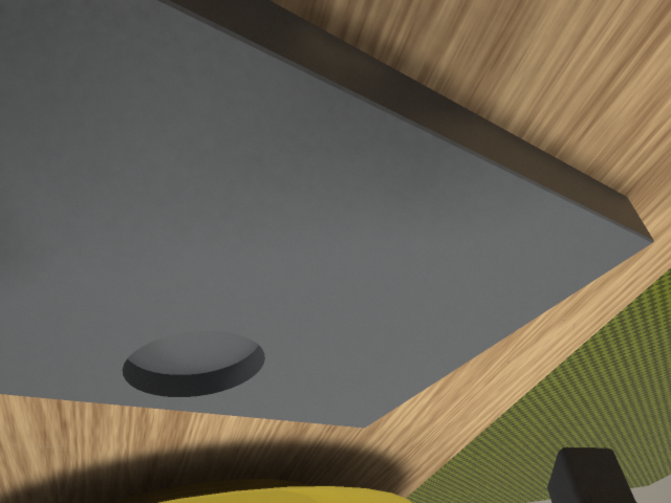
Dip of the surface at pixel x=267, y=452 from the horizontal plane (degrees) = 0°
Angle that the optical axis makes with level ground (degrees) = 35°
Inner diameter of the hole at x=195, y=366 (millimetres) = 37 millimeters
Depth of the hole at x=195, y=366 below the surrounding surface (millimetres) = 7 millimeters
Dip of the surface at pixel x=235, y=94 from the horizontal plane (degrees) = 0°
